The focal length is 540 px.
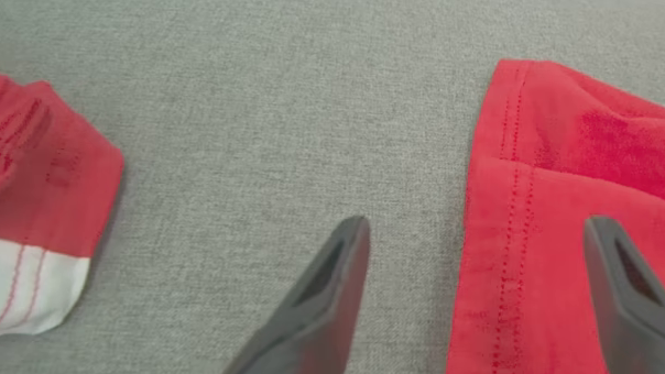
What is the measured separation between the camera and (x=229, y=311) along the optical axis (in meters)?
0.168

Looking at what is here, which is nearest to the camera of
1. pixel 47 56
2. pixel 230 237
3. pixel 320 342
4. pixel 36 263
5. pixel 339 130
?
pixel 320 342

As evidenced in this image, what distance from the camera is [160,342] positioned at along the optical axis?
164mm

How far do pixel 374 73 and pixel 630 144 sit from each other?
110 mm

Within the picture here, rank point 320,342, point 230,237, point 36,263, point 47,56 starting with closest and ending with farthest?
point 320,342, point 36,263, point 230,237, point 47,56

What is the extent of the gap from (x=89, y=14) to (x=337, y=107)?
0.398 ft

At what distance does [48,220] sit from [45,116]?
1.27 inches

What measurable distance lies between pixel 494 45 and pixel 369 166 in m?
0.102

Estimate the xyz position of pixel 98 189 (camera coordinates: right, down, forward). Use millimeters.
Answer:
(-69, 1, 184)

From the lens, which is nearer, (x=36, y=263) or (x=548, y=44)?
(x=36, y=263)

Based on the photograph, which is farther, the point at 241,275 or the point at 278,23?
the point at 278,23

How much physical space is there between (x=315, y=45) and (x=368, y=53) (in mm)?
23

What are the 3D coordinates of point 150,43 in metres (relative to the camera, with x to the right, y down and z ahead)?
(-0.074, -0.060, 0.248)

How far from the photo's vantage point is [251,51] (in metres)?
0.244

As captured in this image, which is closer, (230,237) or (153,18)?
(230,237)

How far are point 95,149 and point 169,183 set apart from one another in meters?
0.024

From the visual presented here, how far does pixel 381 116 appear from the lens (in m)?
0.216

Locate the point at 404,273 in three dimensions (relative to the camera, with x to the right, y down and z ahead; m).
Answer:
(0.022, 0.028, 0.172)

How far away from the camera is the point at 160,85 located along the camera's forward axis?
23.0 centimetres

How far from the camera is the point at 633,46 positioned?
25.6 centimetres

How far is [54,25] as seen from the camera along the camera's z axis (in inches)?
10.11

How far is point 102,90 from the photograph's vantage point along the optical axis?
0.228m

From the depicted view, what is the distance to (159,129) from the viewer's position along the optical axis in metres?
0.214
